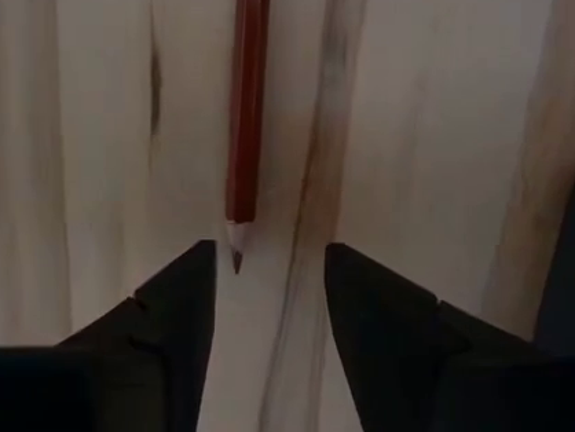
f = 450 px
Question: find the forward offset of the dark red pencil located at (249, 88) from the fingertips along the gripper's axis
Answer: Approximately 0.8 cm

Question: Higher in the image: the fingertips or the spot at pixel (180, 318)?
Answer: The fingertips

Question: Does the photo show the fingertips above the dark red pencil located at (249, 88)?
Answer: No

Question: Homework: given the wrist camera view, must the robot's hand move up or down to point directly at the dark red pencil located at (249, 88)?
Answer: Up

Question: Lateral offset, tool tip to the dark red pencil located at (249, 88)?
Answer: 0.7 cm to the left

